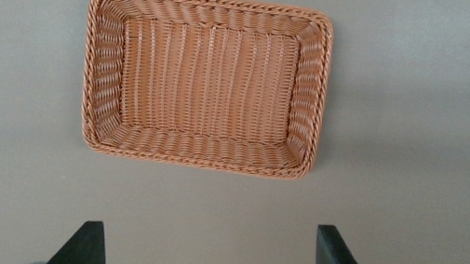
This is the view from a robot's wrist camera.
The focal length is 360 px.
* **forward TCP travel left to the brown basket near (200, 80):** 413mm
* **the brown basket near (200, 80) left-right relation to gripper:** left
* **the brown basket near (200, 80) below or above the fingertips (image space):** above
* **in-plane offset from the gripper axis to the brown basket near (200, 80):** left by 43mm, up by 70mm
